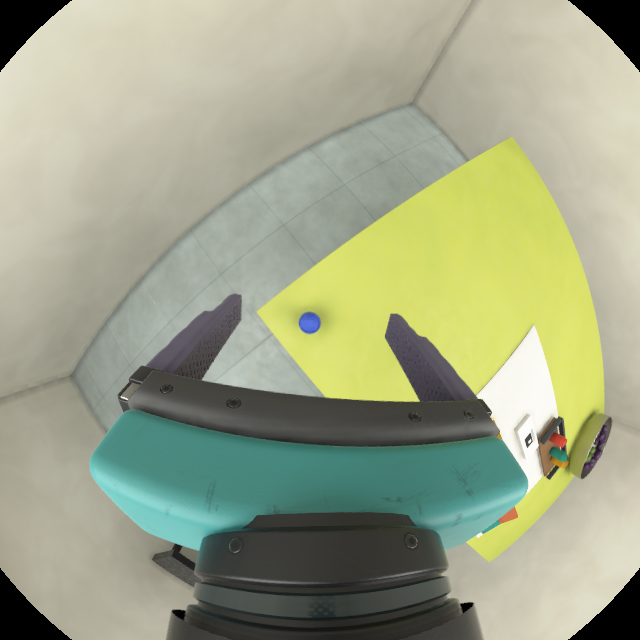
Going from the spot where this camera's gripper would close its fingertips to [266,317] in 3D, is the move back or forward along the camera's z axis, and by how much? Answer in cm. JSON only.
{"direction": "forward", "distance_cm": 29.5}

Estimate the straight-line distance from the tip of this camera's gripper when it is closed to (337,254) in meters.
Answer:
0.332

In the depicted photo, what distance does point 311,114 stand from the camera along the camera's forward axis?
912mm

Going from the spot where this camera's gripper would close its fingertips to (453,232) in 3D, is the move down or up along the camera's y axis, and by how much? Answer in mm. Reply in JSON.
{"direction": "up", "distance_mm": 217}

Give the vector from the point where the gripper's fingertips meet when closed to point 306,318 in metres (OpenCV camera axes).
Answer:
(-0.020, 0.000, 0.214)

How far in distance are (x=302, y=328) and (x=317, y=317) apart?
0.105 ft

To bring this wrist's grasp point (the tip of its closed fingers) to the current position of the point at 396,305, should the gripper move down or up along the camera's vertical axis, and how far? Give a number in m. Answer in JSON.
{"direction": "up", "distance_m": 0.029}

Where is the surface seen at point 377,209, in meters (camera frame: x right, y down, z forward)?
(0.320, -0.615, 1.237)

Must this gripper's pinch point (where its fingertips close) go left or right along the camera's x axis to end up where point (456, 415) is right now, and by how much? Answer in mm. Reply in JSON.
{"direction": "right", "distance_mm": 53}

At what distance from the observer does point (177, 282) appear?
1.182m

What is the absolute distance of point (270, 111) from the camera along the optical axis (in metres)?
0.747

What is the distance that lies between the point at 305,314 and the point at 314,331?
3.4 cm

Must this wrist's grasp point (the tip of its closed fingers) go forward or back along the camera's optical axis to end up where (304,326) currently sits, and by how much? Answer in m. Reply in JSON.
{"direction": "forward", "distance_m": 0.213}

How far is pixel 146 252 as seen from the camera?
1.019 metres

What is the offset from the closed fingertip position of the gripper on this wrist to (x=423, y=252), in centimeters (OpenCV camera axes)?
(24.5, -15.5, 31.2)

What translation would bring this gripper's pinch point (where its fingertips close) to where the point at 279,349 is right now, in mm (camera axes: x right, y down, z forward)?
(-204, 155, 1028)

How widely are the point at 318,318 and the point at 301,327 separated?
1.34 inches

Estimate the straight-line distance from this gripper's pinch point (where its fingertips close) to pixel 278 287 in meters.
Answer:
1.048

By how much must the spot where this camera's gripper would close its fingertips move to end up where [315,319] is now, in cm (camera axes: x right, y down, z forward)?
(-0.4, 0.2, 21.5)

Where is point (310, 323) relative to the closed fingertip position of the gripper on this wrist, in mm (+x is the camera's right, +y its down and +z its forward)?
(-13, 9, 214)
